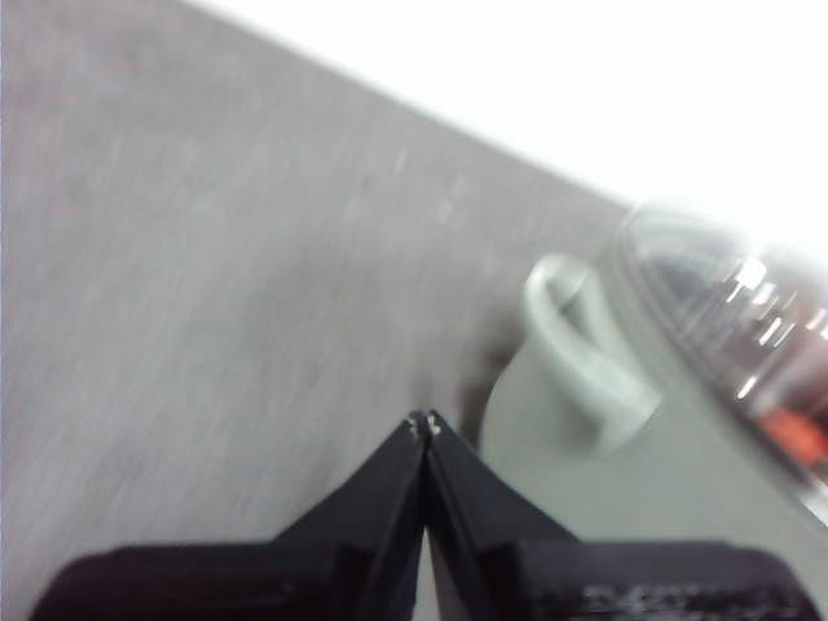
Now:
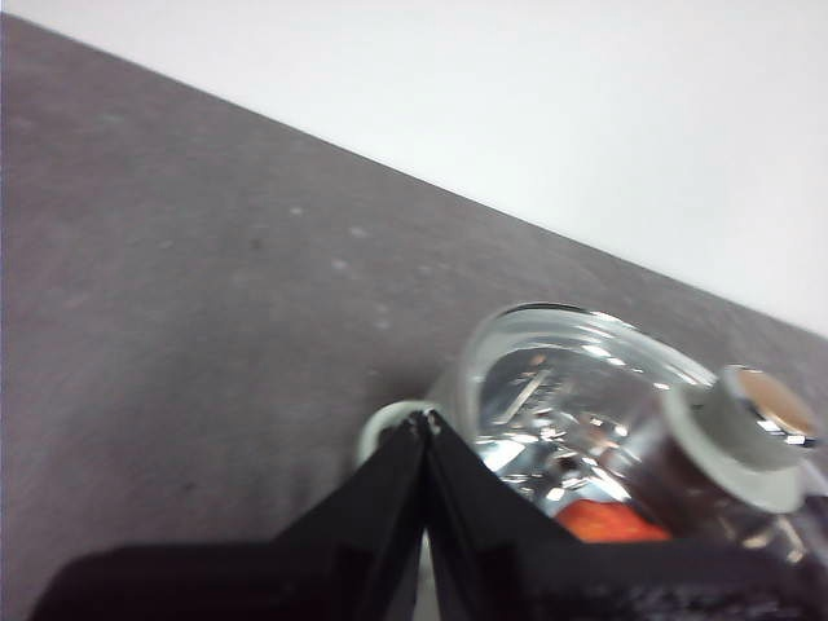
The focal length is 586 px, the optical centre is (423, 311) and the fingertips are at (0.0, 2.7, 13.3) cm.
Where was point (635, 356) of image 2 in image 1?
[793, 278]
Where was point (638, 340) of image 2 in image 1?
[795, 256]
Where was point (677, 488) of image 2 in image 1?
out of view
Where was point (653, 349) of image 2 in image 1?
[810, 267]
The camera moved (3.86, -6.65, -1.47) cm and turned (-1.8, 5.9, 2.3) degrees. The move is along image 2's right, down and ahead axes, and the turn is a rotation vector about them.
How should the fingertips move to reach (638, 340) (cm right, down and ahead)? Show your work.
Same point in image 1: (795, 256)
Lens distortion: small
Corrected for the turn = (795, 256) rotated by (1.8, -5.9, -2.3) degrees = (714, 228)
Shift in y = 228 − 340 = -112 px
Pixels from centre = 228 − 311 = -83 px
Depth = (focal length × move down − pixels from centre × move ahead) / shift = (586 × (-6.65) − (-83) × (-1.47)) / (-112) = (-3896.9 − 122.01) / (-112) = -4018.91 / (-112) = 35.9 cm
Right of the camera = (x − centre x) × depth / focal length = (638 − 423) × 35.9 / 586 = 13.2 cm
Down from the camera = (y − centre y) × depth / focal length = (340 − 311) × 35.9 / 586 = 1.8 cm
From the fingertips = (right, down, depth) − fingertips = (13.2, 1.8, 35.9) − (0.0, 2.7, 13.3) = (13.2, -0.9, 22.6) cm
Between the fingers? no
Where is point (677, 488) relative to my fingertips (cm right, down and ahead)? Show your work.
Same point in image 1: out of view, so can't triangulate
Depth ≈ 26.8 cm
Right of the camera ≈ 11.5 cm
Down from the camera ≈ 8.0 cm
From the fingertips = (right, down, depth) − fingertips = (11.5, 8.0, 26.8) − (0.0, 2.7, 13.3) = (11.5, 5.3, 13.5) cm
Between the fingers? no
